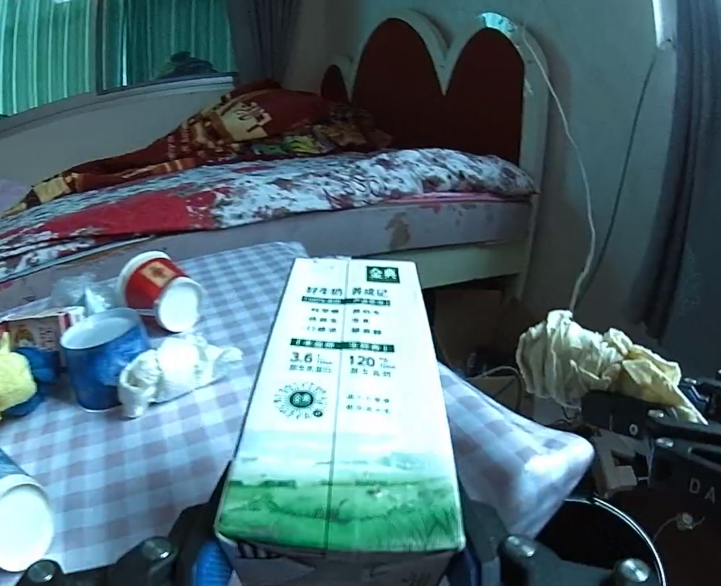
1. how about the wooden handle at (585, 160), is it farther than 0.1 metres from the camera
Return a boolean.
I'd need a view that shows the wooden handle, and this one doesn't.
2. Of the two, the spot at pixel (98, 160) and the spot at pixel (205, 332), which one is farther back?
The spot at pixel (98, 160).
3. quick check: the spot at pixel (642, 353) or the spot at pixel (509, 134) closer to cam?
The spot at pixel (642, 353).
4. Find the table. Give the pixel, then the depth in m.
(96, 444), 0.220 metres
